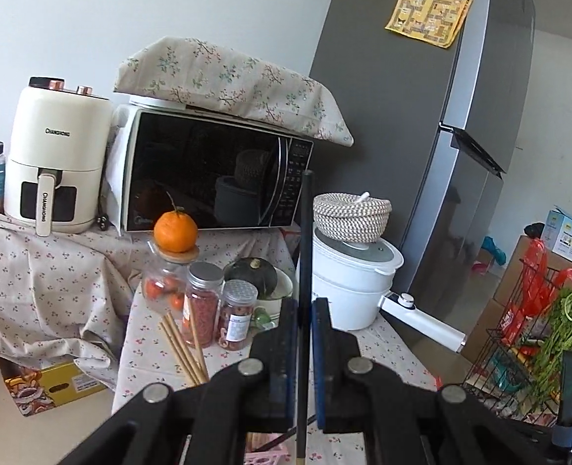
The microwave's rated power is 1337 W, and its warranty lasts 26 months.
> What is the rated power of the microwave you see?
1337 W
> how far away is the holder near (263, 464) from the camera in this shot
261 mm
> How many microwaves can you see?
Just one
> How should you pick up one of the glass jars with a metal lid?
Grip it gently but firmly around its body and keep it upright, since glass can break.
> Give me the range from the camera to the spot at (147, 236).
631 mm
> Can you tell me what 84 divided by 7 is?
12
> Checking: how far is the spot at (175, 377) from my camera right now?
417 mm
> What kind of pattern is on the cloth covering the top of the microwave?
A small floral print
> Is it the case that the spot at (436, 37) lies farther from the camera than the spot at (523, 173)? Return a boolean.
false
